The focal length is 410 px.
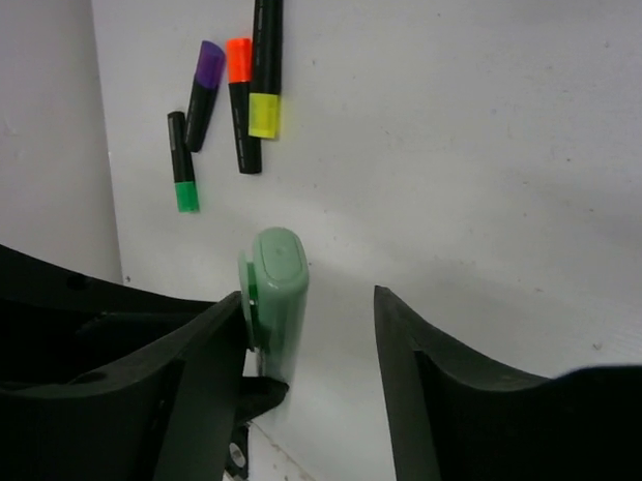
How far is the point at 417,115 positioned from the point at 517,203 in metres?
0.074

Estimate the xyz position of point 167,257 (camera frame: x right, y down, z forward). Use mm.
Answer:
(-198, 21, 528)

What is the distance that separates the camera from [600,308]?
7.14 inches

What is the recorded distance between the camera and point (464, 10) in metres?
0.200

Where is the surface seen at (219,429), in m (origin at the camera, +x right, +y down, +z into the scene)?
(-0.026, 0.048, 0.102)

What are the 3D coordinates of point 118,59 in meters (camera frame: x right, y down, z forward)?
(-0.258, -0.231, 0.521)

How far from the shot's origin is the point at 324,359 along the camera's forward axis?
33.5cm

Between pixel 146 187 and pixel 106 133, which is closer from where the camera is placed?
pixel 146 187

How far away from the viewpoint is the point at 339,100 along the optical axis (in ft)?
0.887

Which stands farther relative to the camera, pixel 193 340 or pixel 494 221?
pixel 494 221

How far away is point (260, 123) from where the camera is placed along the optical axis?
31.3 cm

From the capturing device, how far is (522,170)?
19.5 centimetres

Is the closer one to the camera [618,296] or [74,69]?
[618,296]

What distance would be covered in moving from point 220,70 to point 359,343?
0.852 feet

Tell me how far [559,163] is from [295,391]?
29.1cm

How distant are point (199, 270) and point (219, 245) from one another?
0.209 feet

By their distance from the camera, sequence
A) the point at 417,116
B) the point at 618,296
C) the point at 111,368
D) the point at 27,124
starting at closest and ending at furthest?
1. the point at 111,368
2. the point at 618,296
3. the point at 417,116
4. the point at 27,124

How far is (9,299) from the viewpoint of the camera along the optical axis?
14.2 cm

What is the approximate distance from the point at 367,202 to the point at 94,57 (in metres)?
0.566

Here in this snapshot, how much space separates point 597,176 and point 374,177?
123 mm

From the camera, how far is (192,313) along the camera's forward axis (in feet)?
0.517

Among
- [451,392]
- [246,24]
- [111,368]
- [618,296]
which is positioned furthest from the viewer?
[246,24]

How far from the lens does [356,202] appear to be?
276 millimetres
